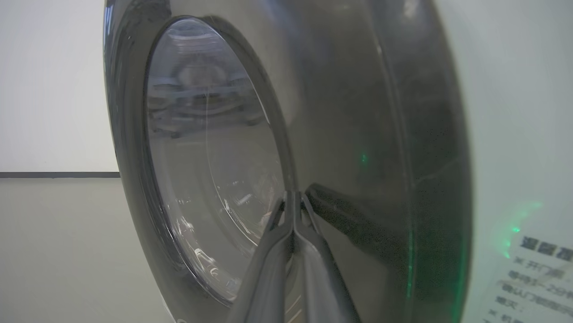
- Check whether the distance from the camera to the spot at pixel (x=40, y=111) exceeds 50 cm. Return JSON.
- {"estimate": true}
